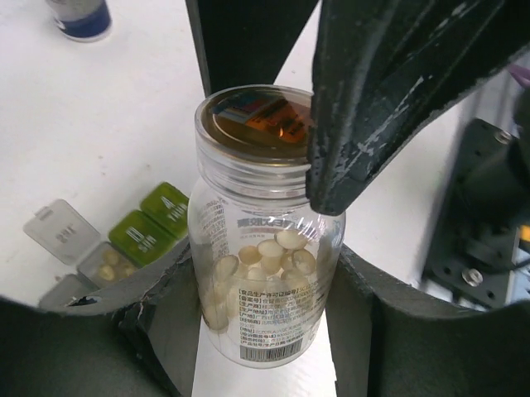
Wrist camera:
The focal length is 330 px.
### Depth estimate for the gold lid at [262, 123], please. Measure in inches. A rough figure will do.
3 in.

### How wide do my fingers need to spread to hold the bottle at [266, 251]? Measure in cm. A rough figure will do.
I'd put it at 5 cm.

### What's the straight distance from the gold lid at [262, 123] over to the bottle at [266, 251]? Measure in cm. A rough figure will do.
The distance is about 3 cm.

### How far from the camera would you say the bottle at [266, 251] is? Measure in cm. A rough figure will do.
About 9 cm from the camera.

